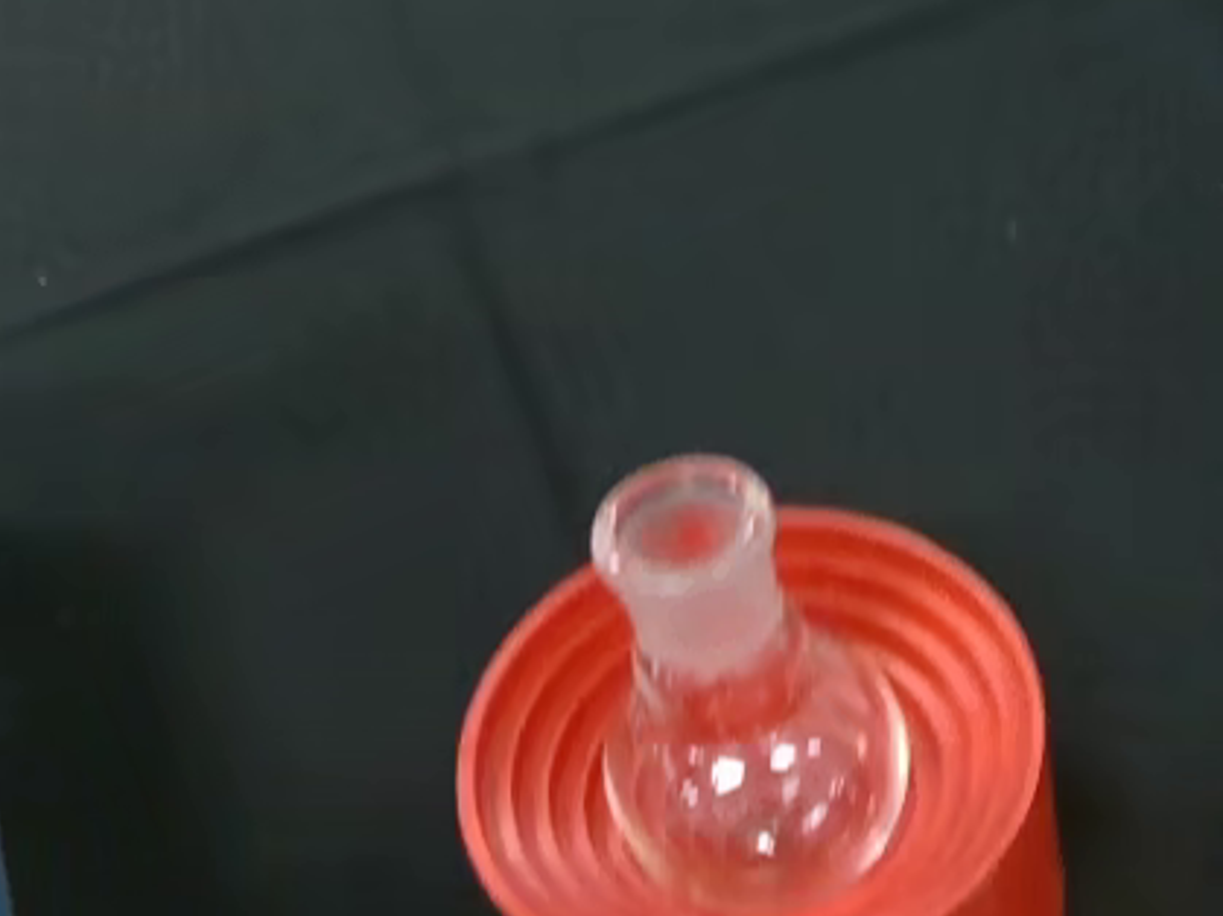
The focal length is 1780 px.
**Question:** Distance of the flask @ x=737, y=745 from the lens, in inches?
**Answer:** Around 10.8 in.

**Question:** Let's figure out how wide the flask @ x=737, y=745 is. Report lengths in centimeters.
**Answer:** Just about 4.1 cm.

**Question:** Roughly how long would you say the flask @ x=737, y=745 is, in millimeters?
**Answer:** Around 71 mm, longest side.

